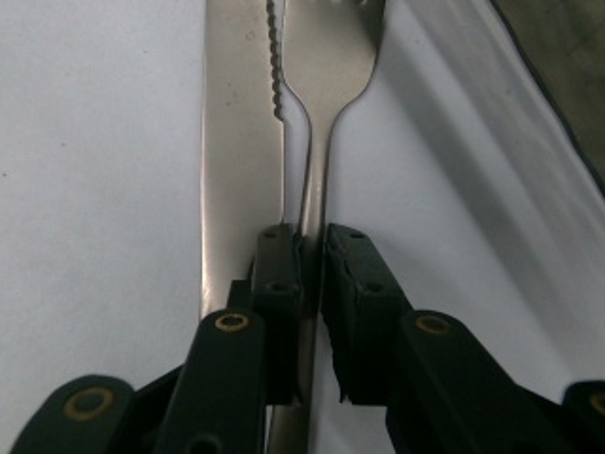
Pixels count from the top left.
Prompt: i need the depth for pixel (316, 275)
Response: 9.0 cm

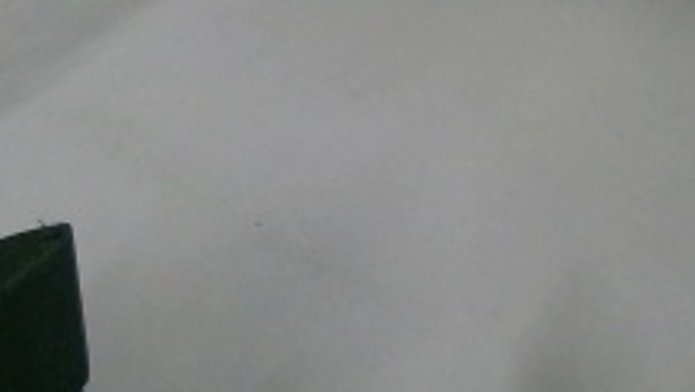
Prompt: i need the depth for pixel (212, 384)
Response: 13.2 cm

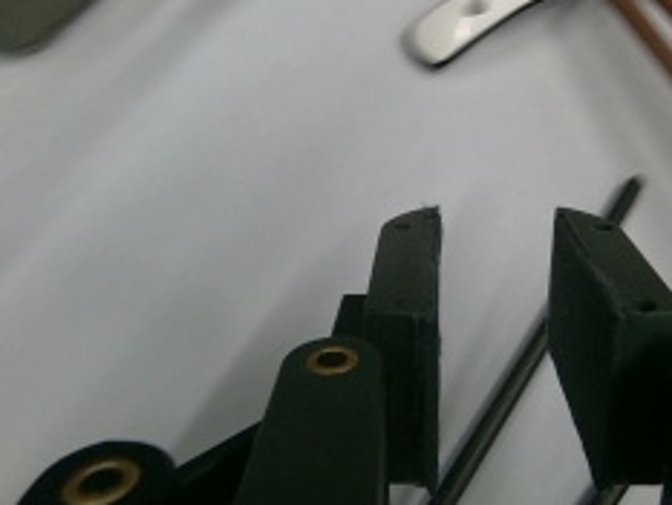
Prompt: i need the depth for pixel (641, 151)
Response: 16.2 cm

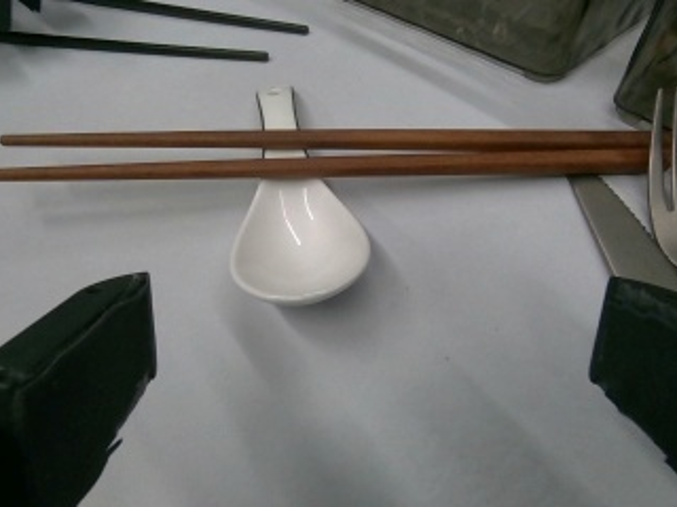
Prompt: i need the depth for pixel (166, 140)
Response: 16.9 cm

